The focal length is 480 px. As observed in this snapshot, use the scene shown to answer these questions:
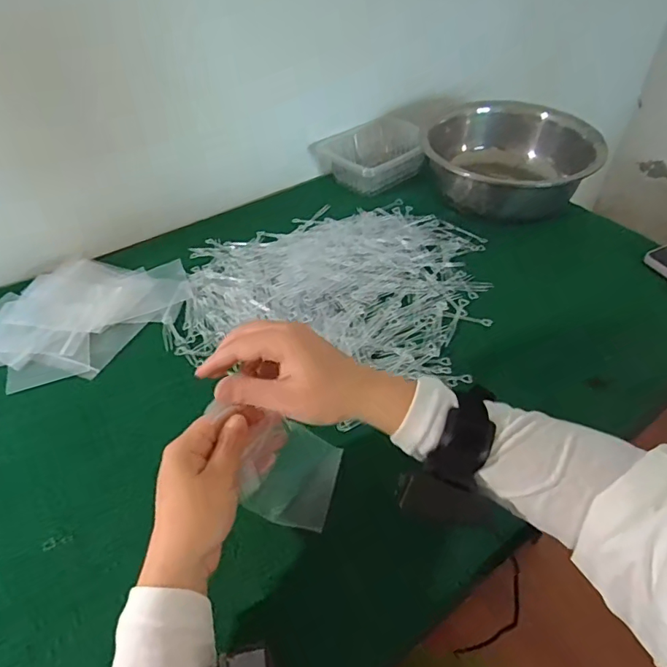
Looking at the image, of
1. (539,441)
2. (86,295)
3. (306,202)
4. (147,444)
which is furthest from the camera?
(306,202)

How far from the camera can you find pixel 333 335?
542 millimetres

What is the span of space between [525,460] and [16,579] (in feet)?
1.30

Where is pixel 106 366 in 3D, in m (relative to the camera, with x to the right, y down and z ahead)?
(-0.246, 0.036, 0.536)

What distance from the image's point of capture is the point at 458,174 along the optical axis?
2.216ft

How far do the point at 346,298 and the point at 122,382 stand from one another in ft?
0.87

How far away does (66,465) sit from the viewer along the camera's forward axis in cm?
45.5

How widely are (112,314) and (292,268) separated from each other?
0.716ft

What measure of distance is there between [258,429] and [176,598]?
0.12 meters

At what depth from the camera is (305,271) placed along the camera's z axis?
603 mm

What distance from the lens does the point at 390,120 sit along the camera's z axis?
2.792 ft

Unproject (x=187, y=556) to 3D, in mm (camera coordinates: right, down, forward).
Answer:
(-93, 143, 315)

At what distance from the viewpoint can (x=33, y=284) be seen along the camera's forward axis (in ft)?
1.98

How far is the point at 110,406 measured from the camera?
500 millimetres

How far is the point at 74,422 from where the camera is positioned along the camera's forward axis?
486 millimetres

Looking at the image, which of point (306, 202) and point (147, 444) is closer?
point (147, 444)

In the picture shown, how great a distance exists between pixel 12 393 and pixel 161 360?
5.82 inches

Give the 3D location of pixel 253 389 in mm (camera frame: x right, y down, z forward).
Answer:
(-56, 39, 344)

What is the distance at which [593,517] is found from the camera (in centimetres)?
31.9

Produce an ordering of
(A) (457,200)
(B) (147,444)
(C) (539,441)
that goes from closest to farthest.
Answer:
(C) (539,441)
(B) (147,444)
(A) (457,200)

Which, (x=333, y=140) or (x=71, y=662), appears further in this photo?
(x=333, y=140)

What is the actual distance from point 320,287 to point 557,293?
505 millimetres

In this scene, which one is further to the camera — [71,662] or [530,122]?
[530,122]
